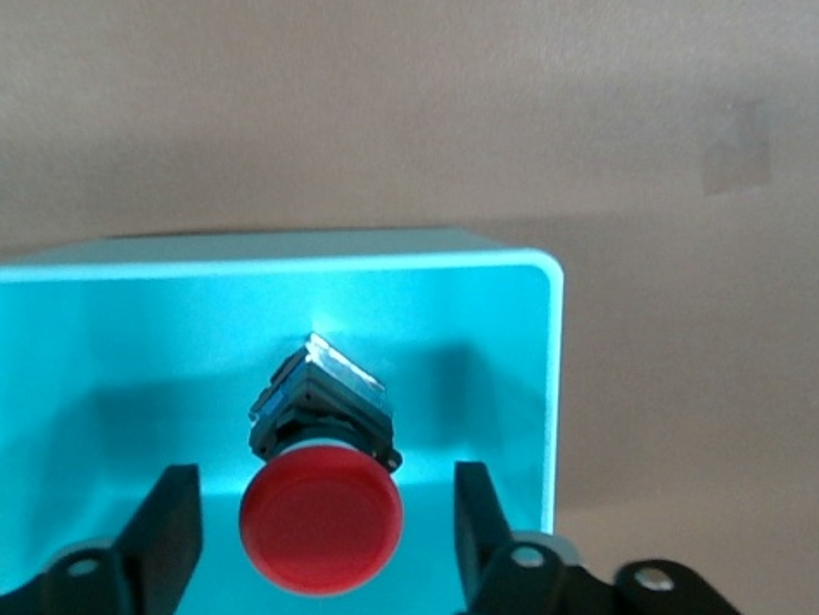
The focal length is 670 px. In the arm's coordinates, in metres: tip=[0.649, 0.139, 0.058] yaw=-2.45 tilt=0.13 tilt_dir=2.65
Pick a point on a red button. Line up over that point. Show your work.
Red button: pixel (320, 520)
Spot straight below the gripper: (327, 495)
Offset right in the image ~ -0.002 m
Offset up in the image ~ 0.004 m
Image right, in the arm's axes = (cos(yaw), sin(yaw)) = (cos(-2.45), sin(-2.45)) = (-0.770, -0.638)
Image up, in the arm's axes = (-sin(yaw), cos(yaw)) = (0.638, -0.770)
Move = offset right * image right + offset up * image up = -0.002 * (-0.770, -0.638) + 0.004 * (0.638, -0.770) = (0.004, -0.002) m
Target = tip + move = (0.649, 0.139) + (0.004, -0.002) = (0.653, 0.137) m
Distance to move = sqrt(0.004**2 + (-0.002)**2) = 0.004 m
Already lined up (within 0.02 m)? 0.004 < 0.02, so yes
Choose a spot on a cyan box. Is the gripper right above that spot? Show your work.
Cyan box: pixel (246, 266)
Spot straight below the gripper: (327, 495)
Offset right in the image ~ -0.016 m
Offset up in the image ~ 0.059 m
Image right, in the arm's axes = (cos(yaw), sin(yaw)) = (cos(-2.45), sin(-2.45)) = (-0.770, -0.638)
Image up, in the arm's axes = (-sin(yaw), cos(yaw)) = (0.638, -0.770)
Move = offset right * image right + offset up * image up = -0.016 * (-0.770, -0.638) + 0.059 * (0.638, -0.770) = (0.050, -0.035) m
Target = tip + move = (0.649, 0.139) + (0.050, -0.035) = (0.699, 0.104) m
Distance to move = sqrt(0.050**2 + (-0.035)**2) = 0.061 m
Lined up (within 0.02 m)? 0.061 >= 0.02, so no
